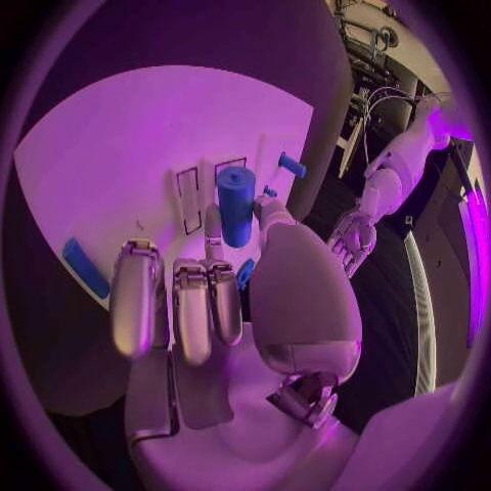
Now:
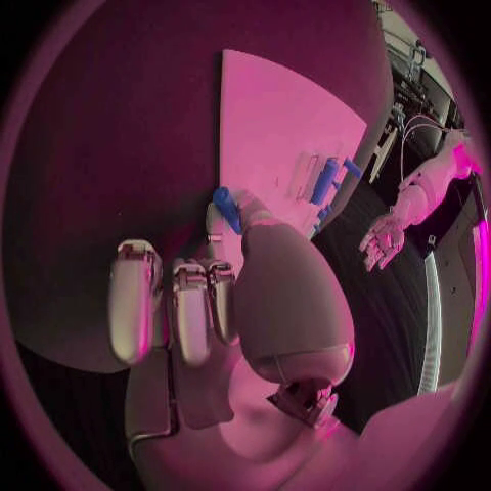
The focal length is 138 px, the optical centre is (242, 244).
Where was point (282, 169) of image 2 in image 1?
[143, 204]
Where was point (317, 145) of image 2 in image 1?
[204, 149]
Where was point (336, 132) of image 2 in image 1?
[243, 121]
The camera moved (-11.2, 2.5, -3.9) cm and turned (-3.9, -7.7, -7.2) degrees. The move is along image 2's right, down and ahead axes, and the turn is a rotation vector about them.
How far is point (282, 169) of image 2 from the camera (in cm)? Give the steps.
Match in image 1: (143, 204)
Lens distortion: too large to triangulate
Depth by eye ≈ 14.4 cm
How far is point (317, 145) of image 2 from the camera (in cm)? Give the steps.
Match in image 1: (204, 149)
Lens distortion: too large to triangulate
Depth by eye ≈ 15.2 cm
